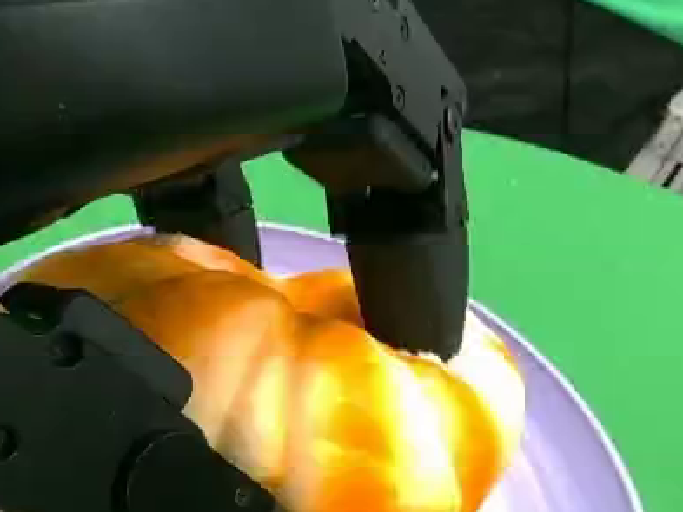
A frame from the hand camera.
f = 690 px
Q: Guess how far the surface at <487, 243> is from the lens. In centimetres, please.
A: It's roughly 35.2cm from the lens.
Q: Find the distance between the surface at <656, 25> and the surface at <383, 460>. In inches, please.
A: About 34.2in, straight-line.
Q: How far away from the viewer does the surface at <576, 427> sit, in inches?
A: That's 8.3in.
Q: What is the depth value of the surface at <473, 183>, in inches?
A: Close to 16.0in.
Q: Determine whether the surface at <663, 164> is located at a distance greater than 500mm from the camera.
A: Yes.
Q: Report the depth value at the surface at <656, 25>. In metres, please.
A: Close to 0.835m.
